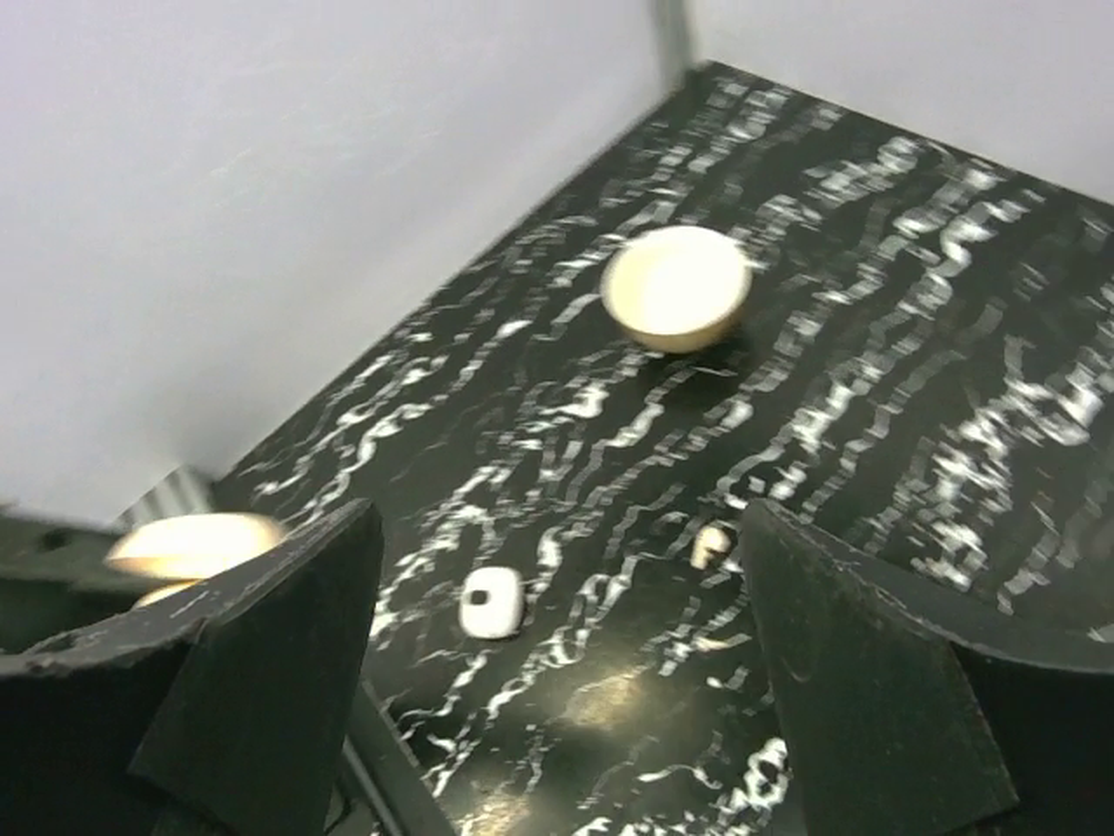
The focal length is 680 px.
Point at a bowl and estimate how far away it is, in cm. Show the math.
Position in the image: (674, 288)
Edges: (601, 289), (747, 289)
Apparent span = 747 - 601 = 146 px
Physical span ~ 12.1 cm
Distance from the camera = focal length * physical span / apparent span = 680 * 12.1 / 146 = 56.4 cm
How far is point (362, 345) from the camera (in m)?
0.73
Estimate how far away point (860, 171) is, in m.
0.65
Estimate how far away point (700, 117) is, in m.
0.75
